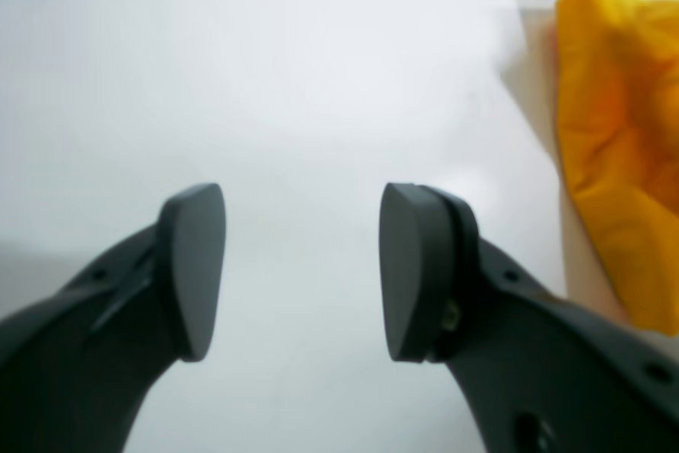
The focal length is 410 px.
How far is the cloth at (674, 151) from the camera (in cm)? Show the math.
Actual size ~ 17.1 cm
Endpoints: (674, 0), (674, 334)
Size in pixels = 334 - 0 = 334 px
Distance from the camera = focal length * actual size / size in pixels = 410 * 17.1 / 334 = 21.0 cm
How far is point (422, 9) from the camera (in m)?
0.197
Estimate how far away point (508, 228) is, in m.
0.203
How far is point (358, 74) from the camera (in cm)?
18.6
